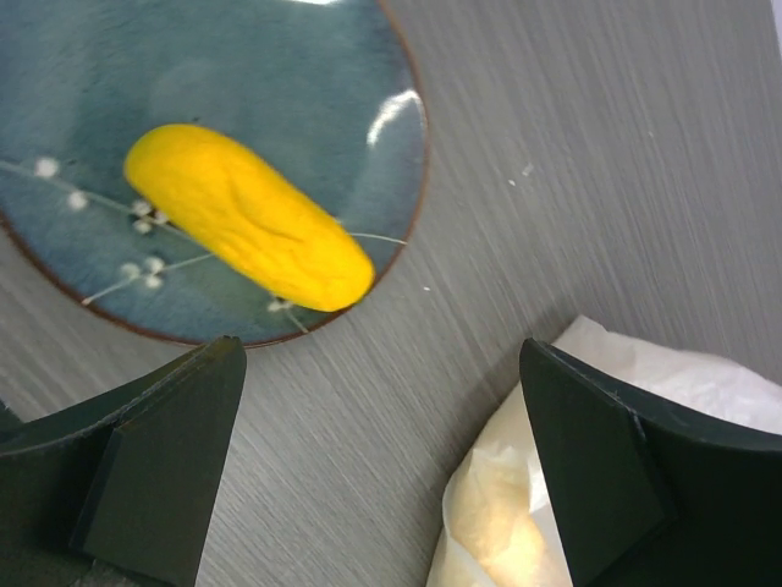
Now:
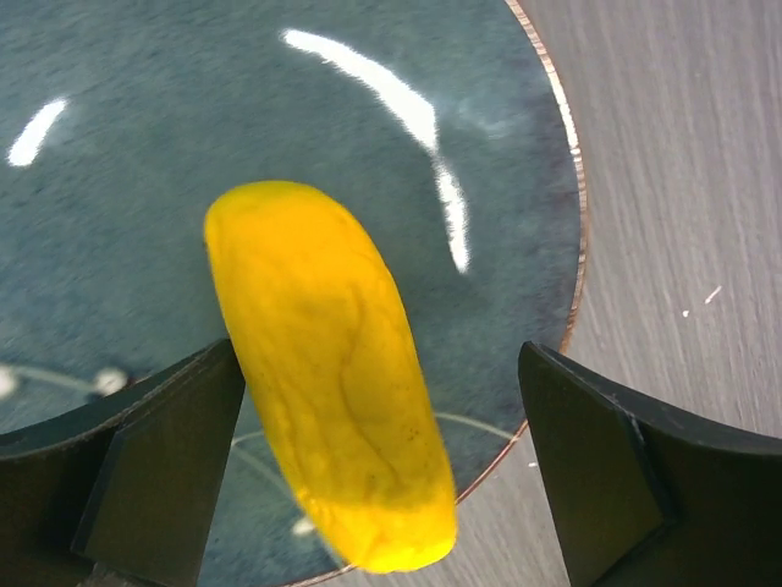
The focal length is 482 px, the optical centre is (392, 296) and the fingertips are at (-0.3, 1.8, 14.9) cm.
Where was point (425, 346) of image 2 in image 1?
[338, 191]
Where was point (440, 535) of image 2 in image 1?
[357, 267]
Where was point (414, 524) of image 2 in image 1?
[334, 265]
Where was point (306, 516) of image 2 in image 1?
[274, 300]
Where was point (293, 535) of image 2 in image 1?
[268, 312]
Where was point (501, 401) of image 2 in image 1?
[391, 221]
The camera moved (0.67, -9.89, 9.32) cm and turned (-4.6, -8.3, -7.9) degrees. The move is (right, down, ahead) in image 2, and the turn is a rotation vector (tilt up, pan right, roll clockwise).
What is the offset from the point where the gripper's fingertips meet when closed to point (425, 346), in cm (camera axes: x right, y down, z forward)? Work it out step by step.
Same point in image 1: (338, 191)
Lens distortion: small
With the camera's turn undone = (338, 191) rotated by (4.6, 8.3, 7.9) degrees = (425, 148)
Disparity in y = 148 - 346 = -198 px
Pixels from centre = 148 - 296 = -148 px
Depth = (focal length · move down - pixels from centre · move ahead) / disparity = (482 · (-9.89) - (-148) · 9.32) / (-198) = (-4766.98 - (-1379.36)) / (-198) = -3387.62 / (-198) = 17.1 cm
Right of the camera = (x - centre x) · depth / focal length = (425 - 392) · 17.1 / 482 = 1.2 cm
Down from the camera = (y - centre y) · depth / focal length = (346 - 296) · 17.1 / 482 = 1.8 cm
Offset = (right, down, depth) - fingertips = (1.2, 1.8, 17.1) - (-0.3, 1.8, 14.9) = (1.5, 0.0, 2.2) cm
If I closed now, would that point be between the fingertips? maybe
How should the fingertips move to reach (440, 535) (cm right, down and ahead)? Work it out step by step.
Same point in image 1: (357, 267)
Lens distortion: small
With the camera's turn undone = (357, 267) rotated by (4.6, 8.3, 7.9) degrees = (434, 228)
Disparity in y = 228 - 535 = -307 px
Pixels from centre = 228 - 296 = -68 px
Depth = (focal length · move down - pixels from centre · move ahead) / disparity = (482 · (-9.89) - (-68) · 9.32) / (-307) = (-4766.98 - (-633.76)) / (-307) = -4133.22 / (-307) = 13.5 cm
Right of the camera = (x - centre x) · depth / focal length = (440 - 392) · 13.5 / 482 = 1.3 cm
Down from the camera = (y - centre y) · depth / focal length = (535 - 296) · 13.5 / 482 = 6.7 cm
Offset = (right, down, depth) - fingertips = (1.3, 6.7, 13.5) - (-0.3, 1.8, 14.9) = (1.6, 4.9, -1.4) cm
If I closed now, would that point be between the fingertips? no
